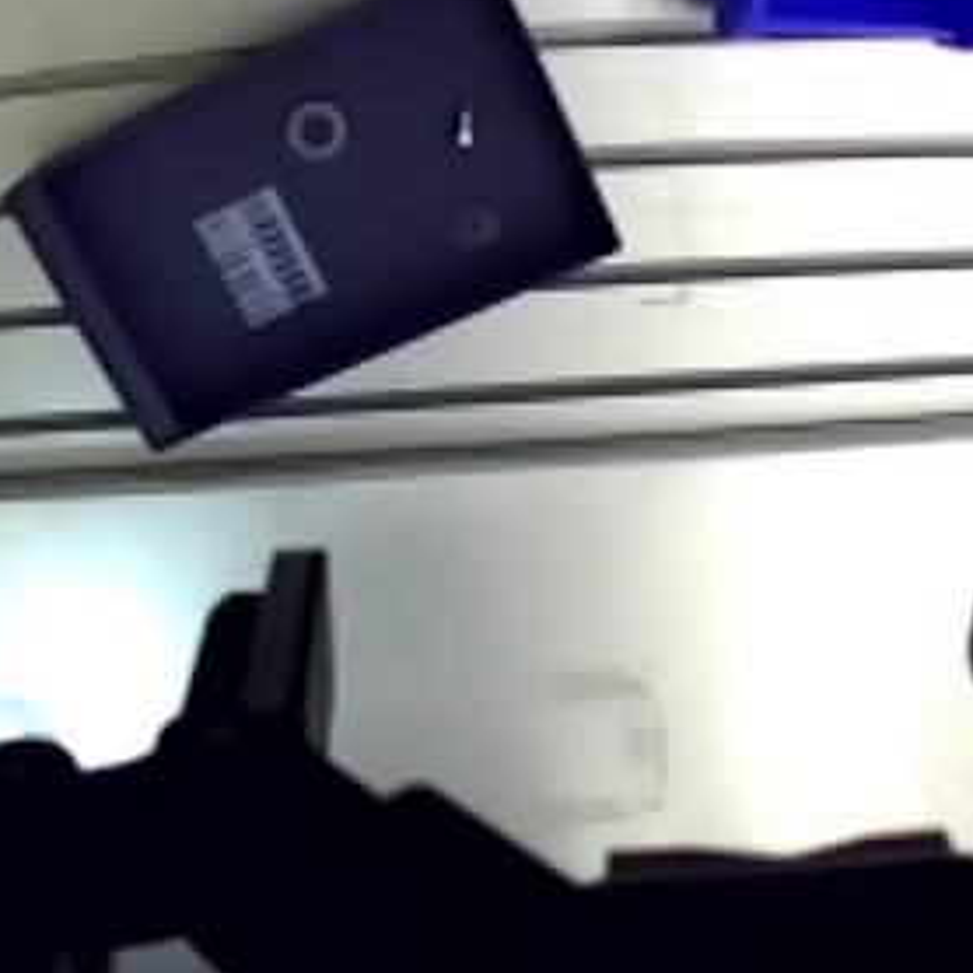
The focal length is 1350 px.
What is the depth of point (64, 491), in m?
0.581
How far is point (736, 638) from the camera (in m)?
0.609
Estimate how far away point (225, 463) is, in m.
0.584
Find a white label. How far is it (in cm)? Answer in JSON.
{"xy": [246, 229], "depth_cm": 53.3}
